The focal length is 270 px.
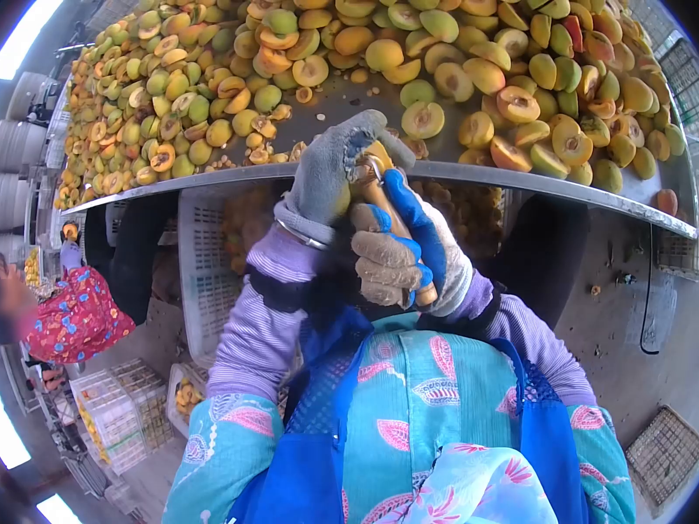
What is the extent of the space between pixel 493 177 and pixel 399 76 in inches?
8.23

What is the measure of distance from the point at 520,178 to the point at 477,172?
0.058 m

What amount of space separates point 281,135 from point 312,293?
0.305 meters

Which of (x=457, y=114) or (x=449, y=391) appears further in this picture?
(x=457, y=114)

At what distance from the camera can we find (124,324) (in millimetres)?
674

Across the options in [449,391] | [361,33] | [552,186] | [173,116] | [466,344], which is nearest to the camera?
[449,391]

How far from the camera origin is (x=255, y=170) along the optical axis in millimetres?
375

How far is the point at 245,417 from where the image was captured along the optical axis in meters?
0.200

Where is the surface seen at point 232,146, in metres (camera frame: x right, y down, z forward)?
(-0.229, -0.227, 0.455)

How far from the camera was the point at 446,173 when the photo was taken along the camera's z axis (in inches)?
11.98

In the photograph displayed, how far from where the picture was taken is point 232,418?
0.637ft

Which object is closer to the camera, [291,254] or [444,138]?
[291,254]

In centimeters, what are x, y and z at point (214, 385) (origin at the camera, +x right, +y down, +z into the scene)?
(-14.3, 12.9, 23.5)

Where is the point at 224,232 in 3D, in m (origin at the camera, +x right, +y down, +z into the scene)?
(-0.417, -0.099, 0.822)

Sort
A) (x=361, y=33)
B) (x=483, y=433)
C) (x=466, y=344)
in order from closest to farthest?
(x=483, y=433)
(x=466, y=344)
(x=361, y=33)

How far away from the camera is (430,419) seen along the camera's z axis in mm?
181

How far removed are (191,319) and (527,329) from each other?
0.772 meters

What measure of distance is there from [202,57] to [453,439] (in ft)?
2.531

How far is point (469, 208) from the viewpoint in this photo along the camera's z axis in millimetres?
493

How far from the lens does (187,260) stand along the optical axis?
664mm

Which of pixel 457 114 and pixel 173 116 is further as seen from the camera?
pixel 173 116

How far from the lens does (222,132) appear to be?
0.430m

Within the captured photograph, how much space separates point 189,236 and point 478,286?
0.734m
